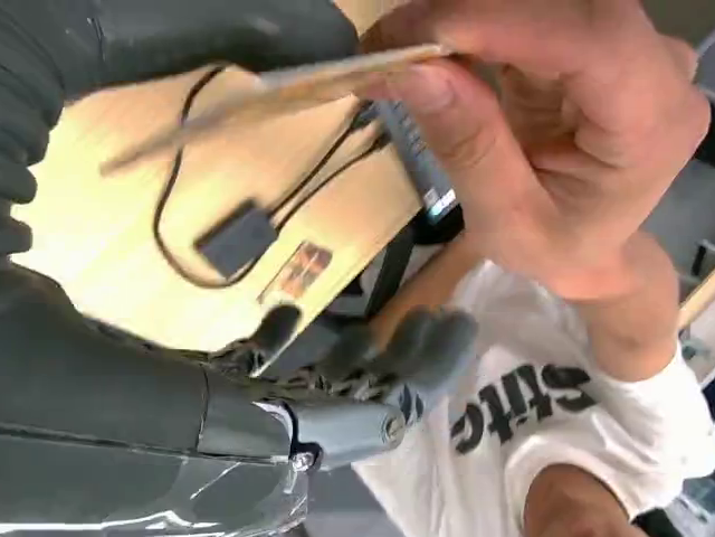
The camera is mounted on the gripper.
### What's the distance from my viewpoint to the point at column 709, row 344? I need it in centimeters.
218.4

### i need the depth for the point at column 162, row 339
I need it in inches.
18.6

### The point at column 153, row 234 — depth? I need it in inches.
16.0

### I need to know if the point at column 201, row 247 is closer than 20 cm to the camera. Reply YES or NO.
NO.

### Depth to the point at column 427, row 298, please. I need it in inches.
28.0

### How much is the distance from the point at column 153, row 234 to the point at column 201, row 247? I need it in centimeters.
4.3

